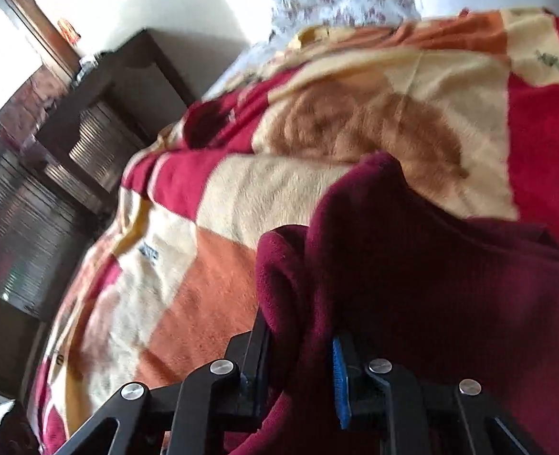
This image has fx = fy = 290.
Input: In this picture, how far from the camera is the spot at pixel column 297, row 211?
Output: 0.205 meters.
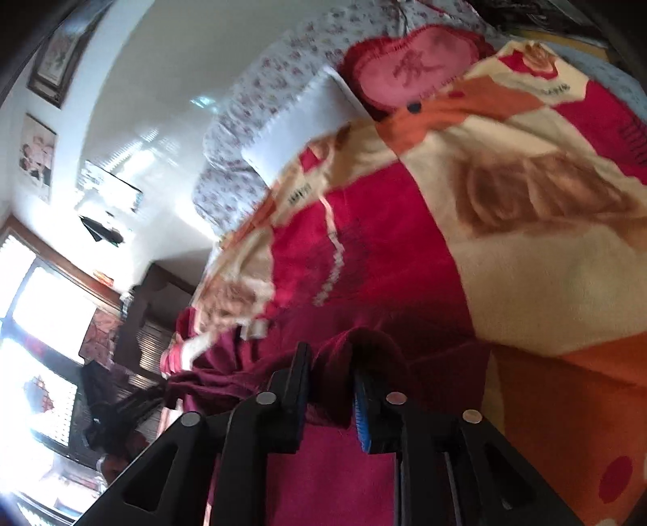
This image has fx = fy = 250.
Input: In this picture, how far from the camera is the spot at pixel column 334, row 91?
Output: 0.517 meters.
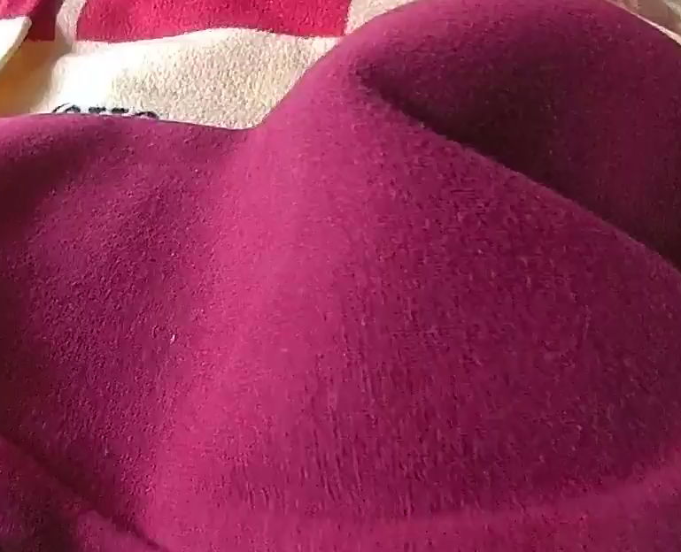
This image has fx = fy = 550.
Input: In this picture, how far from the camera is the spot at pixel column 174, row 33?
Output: 0.191 meters.
